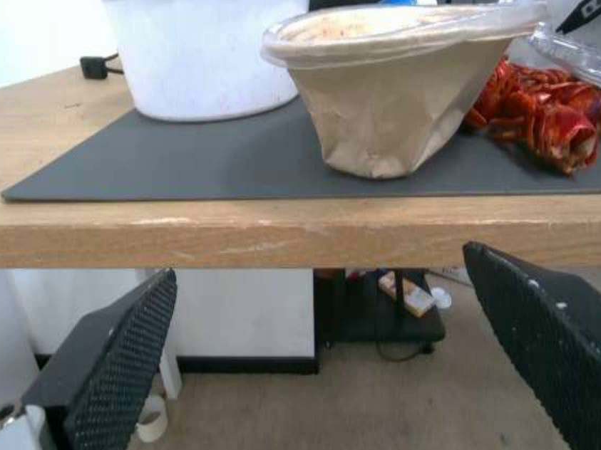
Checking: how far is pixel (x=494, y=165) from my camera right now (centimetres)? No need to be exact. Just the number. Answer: 23
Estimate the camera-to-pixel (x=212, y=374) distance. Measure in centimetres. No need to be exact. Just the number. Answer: 111
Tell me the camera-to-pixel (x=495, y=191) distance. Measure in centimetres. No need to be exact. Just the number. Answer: 20
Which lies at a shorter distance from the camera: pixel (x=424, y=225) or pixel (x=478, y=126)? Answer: pixel (x=424, y=225)
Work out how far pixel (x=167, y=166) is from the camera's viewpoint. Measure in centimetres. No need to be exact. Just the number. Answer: 24
